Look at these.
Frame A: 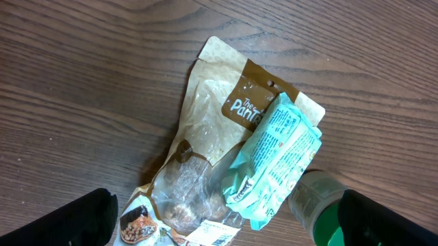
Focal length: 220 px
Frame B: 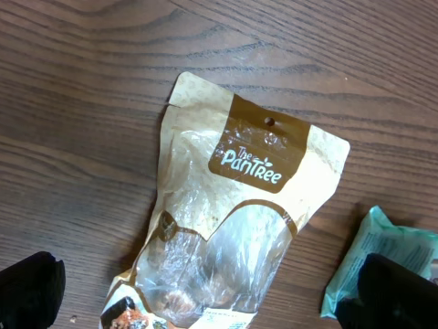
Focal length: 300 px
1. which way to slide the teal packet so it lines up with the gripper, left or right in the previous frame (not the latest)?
left
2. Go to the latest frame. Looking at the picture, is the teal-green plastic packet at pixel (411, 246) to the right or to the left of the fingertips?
right
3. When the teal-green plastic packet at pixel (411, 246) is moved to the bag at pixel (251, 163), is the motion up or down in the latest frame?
up
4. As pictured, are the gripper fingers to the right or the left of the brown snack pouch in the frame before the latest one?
left
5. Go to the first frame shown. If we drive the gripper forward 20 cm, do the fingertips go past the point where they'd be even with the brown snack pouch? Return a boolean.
True
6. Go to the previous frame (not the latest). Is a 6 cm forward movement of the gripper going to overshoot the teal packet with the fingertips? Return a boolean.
False
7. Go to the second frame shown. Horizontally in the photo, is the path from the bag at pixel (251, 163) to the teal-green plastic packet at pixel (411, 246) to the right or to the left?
right
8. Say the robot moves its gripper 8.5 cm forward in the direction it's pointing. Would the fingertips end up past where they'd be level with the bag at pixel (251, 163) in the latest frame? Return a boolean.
False
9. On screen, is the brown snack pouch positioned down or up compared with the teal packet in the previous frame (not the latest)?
up
